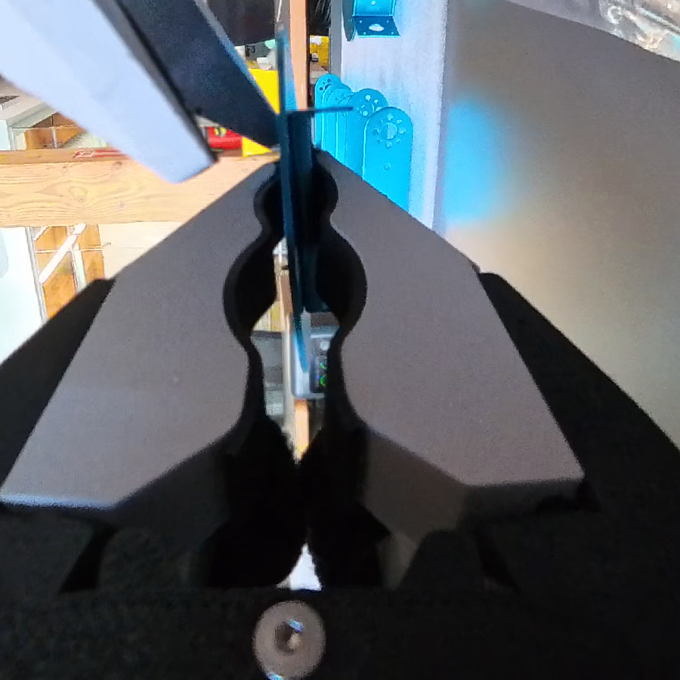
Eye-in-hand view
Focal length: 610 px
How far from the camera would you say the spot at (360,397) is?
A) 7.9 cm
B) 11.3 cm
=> A)
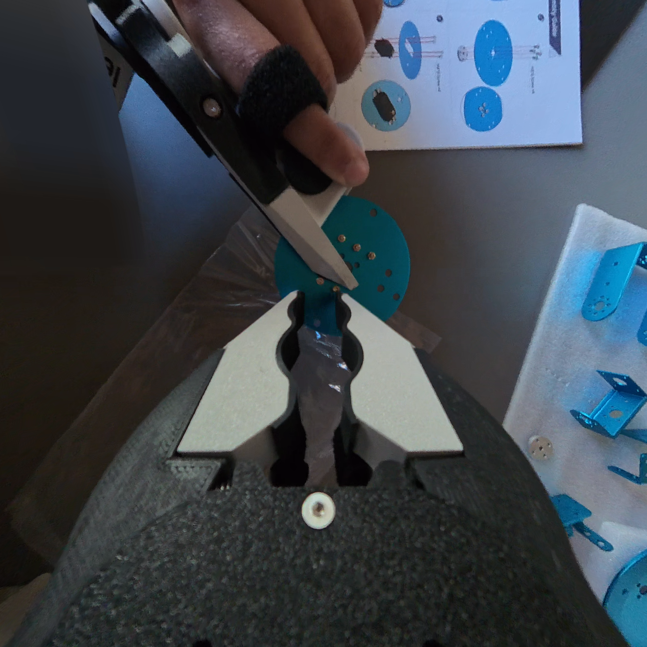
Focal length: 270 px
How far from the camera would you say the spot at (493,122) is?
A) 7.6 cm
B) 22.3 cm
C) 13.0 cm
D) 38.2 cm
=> B)
